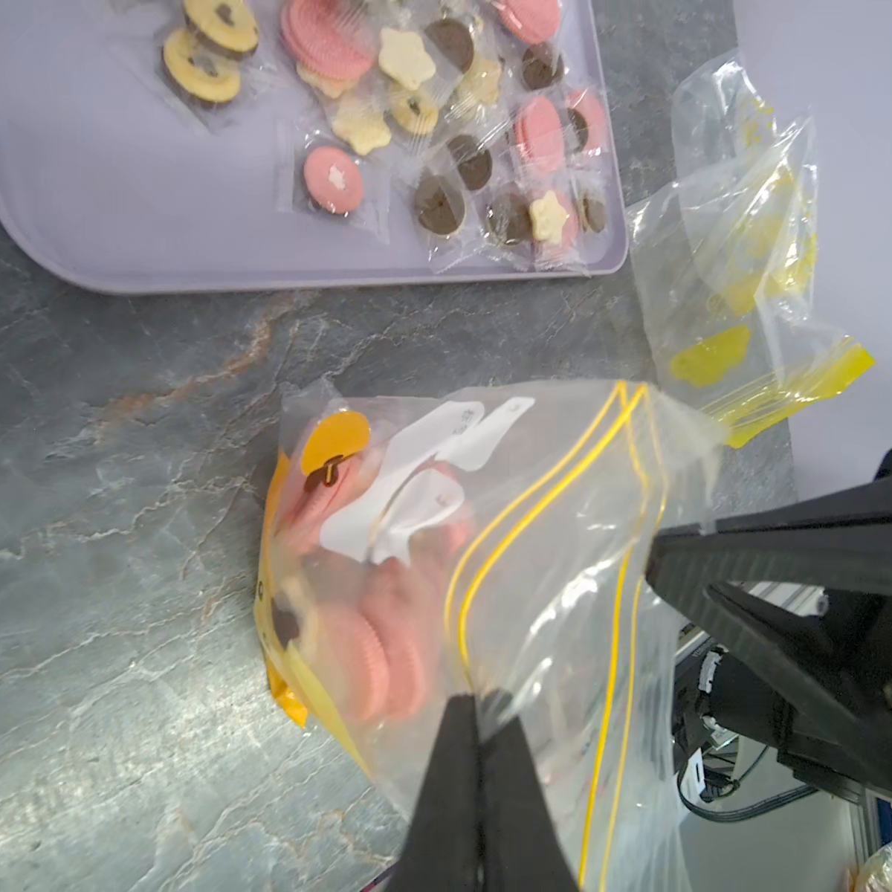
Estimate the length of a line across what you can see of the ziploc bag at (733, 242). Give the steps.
True span ≈ 26.7 cm
Edges: (691, 75), (778, 421)
Apparent span = sqrt((778 - 691)^2 + (421 - 75)^2) = 357 px
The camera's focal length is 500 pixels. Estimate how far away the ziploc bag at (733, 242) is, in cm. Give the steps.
Depth = focal length * true span / apparent span = 500 * 26.7 / 357 = 37.4 cm
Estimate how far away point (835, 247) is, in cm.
57.3
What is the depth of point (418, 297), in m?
0.297
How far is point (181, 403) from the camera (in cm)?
22.0
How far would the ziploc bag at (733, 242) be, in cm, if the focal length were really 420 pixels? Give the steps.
Depth = focal length * true span / apparent span = 420 * 26.7 / 357 = 31.4 cm
